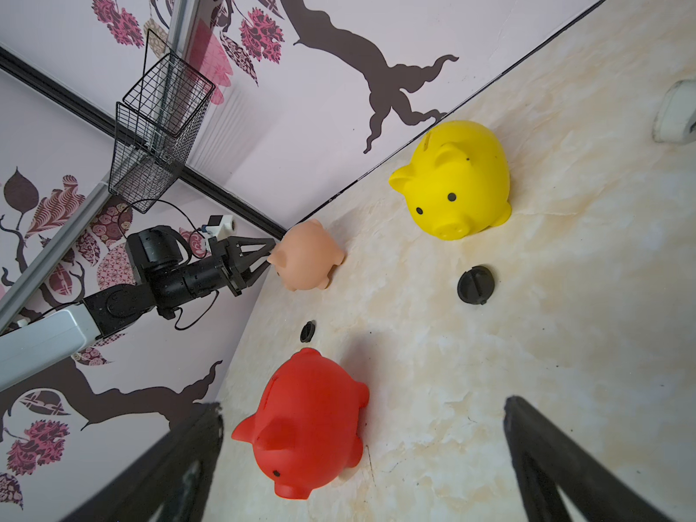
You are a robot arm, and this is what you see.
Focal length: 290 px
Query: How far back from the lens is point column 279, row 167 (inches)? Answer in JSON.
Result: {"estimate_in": 30.4}
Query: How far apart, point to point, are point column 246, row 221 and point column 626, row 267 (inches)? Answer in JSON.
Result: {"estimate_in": 36.7}
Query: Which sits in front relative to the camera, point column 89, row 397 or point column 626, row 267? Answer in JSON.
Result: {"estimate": "point column 626, row 267"}
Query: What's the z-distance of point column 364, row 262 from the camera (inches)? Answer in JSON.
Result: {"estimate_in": 19.4}
